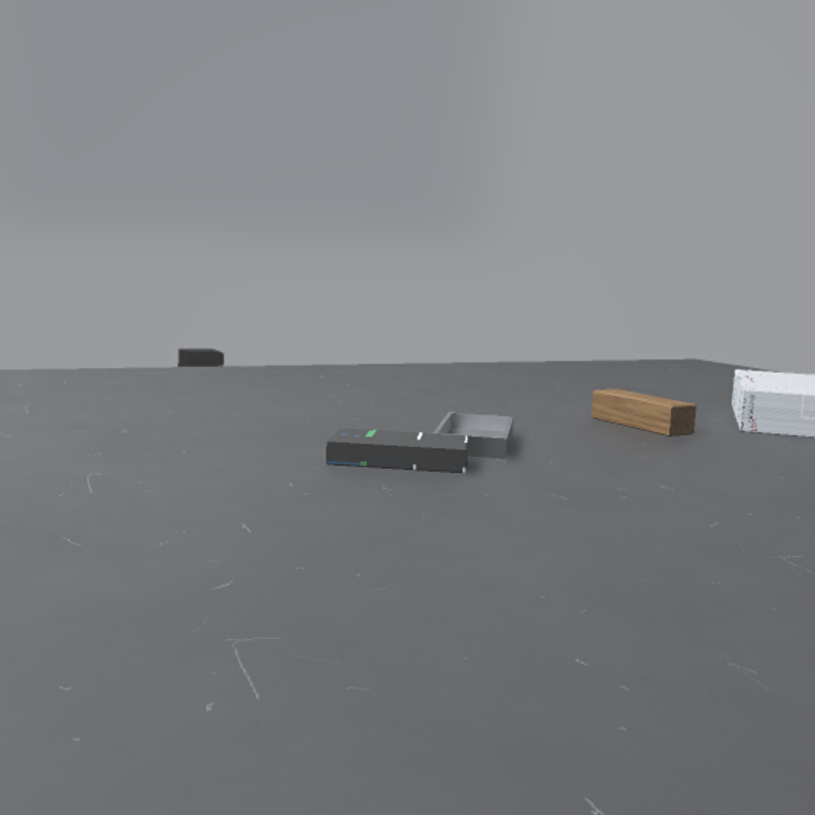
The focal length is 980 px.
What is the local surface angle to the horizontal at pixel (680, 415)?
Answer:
Approximately 90°
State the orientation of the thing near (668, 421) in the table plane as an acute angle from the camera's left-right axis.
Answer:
Approximately 59°
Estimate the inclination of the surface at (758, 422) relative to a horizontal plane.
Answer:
Approximately 90°
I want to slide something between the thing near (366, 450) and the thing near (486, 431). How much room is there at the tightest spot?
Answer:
Approximately 0.8 centimetres
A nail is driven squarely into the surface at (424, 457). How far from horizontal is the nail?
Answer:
Approximately 0°
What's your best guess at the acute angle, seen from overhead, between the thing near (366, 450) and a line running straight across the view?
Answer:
Approximately 6°
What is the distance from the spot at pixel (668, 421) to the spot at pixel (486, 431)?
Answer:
Approximately 10.5 centimetres
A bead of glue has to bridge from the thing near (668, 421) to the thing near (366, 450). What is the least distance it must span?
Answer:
Approximately 14.6 centimetres
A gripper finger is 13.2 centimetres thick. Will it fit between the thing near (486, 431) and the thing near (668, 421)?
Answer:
No
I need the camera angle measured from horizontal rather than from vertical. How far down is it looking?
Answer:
Approximately 9°
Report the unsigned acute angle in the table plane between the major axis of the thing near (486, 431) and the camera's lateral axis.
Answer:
Approximately 81°
